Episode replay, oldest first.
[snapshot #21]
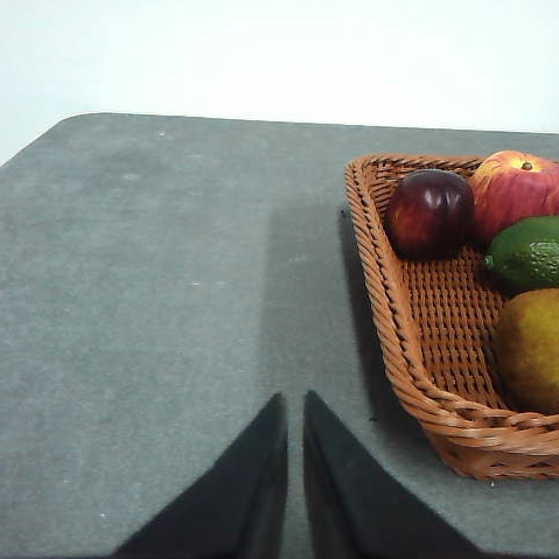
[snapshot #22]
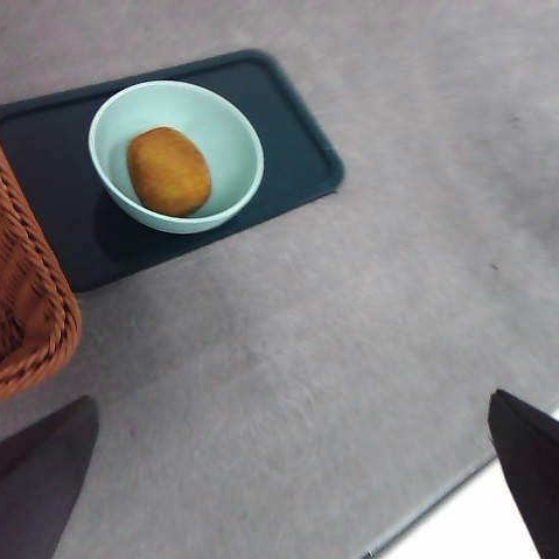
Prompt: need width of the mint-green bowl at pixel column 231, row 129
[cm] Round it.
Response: 13 cm.

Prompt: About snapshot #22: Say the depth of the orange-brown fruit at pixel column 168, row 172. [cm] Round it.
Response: 39 cm.

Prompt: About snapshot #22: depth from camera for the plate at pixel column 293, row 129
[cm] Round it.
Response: 49 cm.

